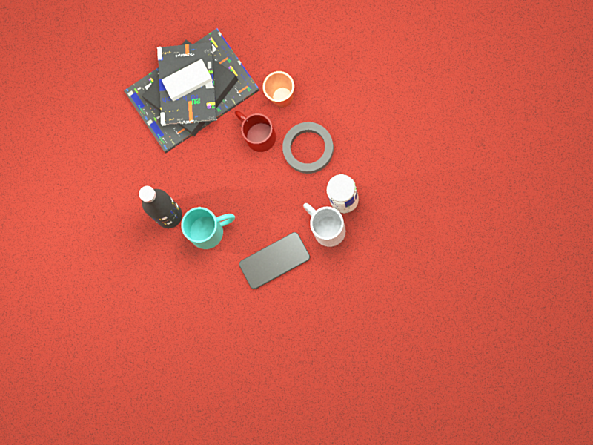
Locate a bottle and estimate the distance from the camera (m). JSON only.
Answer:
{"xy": [161, 207], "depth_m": 2.583}

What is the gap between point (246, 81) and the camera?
2.77 meters

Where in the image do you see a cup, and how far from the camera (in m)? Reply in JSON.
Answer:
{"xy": [279, 88], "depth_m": 2.770}

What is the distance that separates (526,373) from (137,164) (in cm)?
95.5

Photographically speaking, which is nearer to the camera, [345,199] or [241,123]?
[345,199]

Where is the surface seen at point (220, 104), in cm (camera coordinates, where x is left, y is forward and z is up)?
(16.7, 276.5, 26.1)

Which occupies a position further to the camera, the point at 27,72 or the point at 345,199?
the point at 27,72

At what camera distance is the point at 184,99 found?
2721 mm

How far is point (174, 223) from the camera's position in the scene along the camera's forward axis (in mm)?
2714

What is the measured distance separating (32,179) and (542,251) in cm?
112.8

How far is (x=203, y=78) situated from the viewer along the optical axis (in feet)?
8.86

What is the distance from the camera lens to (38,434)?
268.5cm

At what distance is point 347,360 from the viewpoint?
8.701 ft

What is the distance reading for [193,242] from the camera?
267.3 centimetres

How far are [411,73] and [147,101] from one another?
1.917 ft

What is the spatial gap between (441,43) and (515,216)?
0.42 m

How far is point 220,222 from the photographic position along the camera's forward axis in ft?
8.87

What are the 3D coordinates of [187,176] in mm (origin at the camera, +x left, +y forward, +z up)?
(240, 2757, 100)
